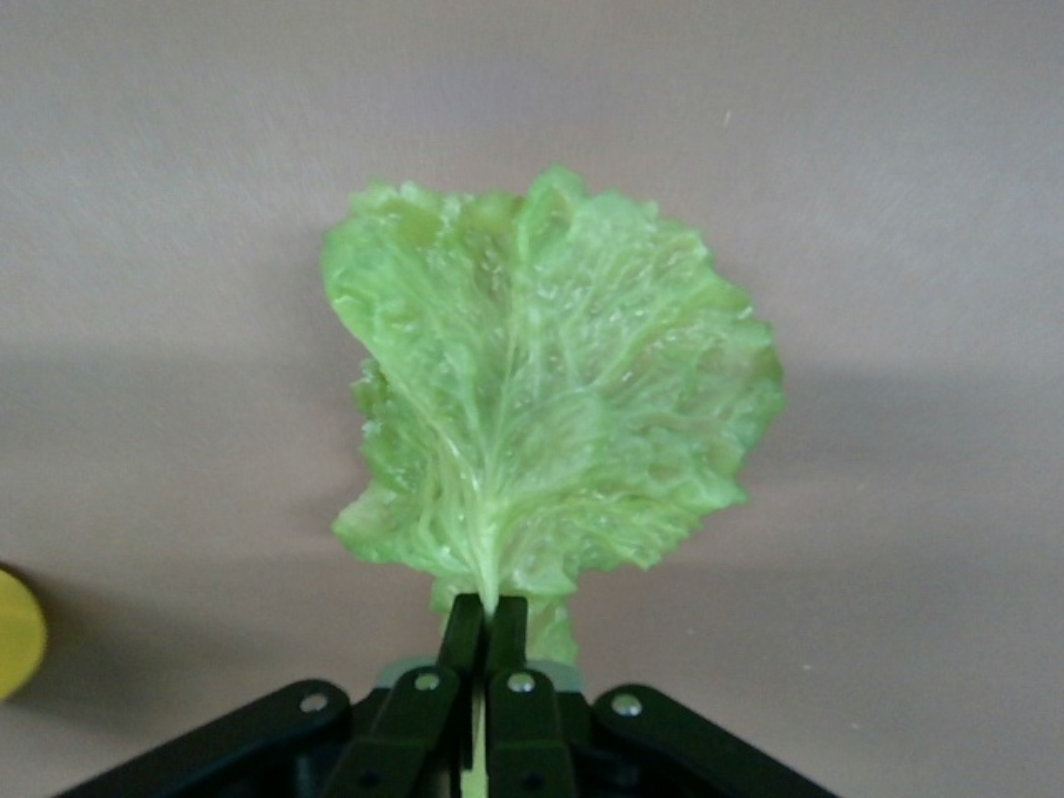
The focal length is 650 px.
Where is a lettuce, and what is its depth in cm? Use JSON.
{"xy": [567, 391], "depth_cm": 15.8}
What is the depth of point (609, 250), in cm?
16.4
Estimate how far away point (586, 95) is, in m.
0.186
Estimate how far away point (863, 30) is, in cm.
18.5
